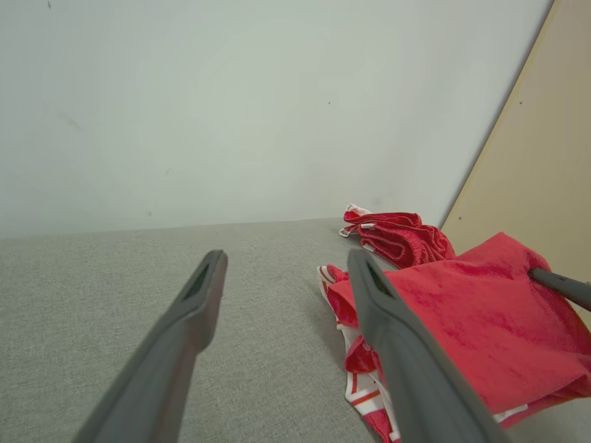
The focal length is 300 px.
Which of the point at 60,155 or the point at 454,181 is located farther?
the point at 454,181

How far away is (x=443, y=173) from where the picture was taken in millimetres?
1227

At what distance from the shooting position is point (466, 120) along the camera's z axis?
115.0 cm

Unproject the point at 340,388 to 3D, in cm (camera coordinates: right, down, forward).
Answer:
(3.3, 12.5, 22.7)

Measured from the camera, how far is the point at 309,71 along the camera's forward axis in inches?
26.62

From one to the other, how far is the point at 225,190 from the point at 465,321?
558mm

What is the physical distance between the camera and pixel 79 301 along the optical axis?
232mm

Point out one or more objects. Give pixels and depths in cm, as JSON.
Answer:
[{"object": "garment", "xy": [476, 320], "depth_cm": 24.9}]

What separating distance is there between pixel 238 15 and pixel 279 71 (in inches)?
5.27

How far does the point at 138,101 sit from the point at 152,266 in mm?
354

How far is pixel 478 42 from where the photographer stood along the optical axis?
97.2 cm

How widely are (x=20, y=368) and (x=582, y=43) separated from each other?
4.913ft

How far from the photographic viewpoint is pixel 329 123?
0.782 metres

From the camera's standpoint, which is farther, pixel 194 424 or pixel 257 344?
pixel 257 344

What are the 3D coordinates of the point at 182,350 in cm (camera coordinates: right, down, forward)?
(-2.6, 3.0, 6.8)

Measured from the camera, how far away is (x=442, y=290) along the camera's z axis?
269mm

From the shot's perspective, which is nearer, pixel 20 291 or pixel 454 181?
pixel 20 291

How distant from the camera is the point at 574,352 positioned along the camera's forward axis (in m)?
0.226
